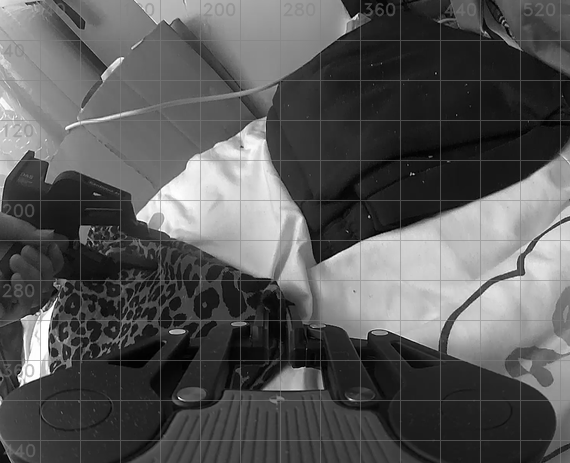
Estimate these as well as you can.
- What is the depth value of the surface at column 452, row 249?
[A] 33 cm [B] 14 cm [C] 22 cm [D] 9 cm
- B
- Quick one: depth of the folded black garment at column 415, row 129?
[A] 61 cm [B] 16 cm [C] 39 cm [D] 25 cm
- B
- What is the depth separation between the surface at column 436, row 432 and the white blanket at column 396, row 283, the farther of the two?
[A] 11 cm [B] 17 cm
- A
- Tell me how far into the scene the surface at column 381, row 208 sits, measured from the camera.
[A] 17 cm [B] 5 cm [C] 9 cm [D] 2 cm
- A
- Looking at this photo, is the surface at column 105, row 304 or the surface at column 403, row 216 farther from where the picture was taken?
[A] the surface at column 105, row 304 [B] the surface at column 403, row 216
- A
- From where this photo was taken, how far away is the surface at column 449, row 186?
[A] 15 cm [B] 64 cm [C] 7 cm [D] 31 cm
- A
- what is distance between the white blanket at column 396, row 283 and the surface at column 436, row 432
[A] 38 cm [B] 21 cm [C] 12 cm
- C
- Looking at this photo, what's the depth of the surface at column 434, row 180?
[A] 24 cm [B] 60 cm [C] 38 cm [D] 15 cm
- D
